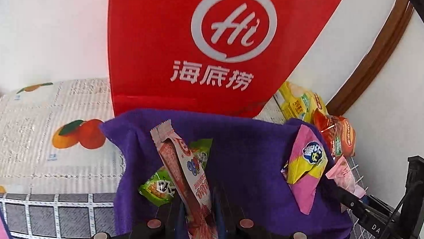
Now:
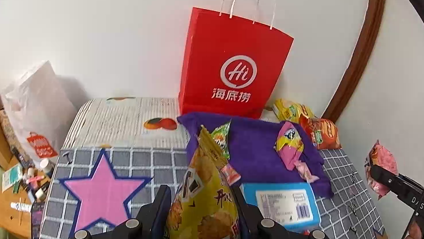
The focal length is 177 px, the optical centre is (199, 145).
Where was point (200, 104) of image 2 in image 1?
[147, 94]
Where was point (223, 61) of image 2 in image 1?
out of view
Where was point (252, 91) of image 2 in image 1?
[258, 70]
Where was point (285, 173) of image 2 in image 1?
[297, 220]
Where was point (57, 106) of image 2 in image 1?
out of view
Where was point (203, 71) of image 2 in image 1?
[148, 20]
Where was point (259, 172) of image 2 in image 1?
hidden
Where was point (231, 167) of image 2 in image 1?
out of view
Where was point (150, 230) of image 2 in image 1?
on the gripper
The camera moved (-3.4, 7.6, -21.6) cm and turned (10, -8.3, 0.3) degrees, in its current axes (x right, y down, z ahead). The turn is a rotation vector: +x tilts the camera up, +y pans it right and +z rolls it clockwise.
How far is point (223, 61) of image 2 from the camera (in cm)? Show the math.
Same point in image 1: out of view, so can't triangulate
Depth ~ 33.7 cm
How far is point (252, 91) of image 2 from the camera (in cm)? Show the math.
Same point in image 1: (258, 70)
Lens distortion: too large to triangulate
Depth ~ 40.4 cm
